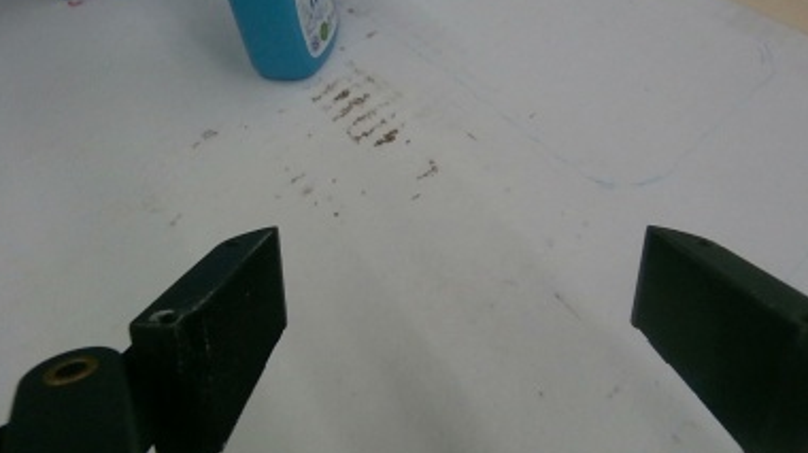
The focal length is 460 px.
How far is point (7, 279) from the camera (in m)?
0.22
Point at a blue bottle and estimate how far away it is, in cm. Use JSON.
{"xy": [283, 9], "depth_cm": 24.5}
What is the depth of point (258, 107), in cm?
27.5
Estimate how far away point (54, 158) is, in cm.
25.7
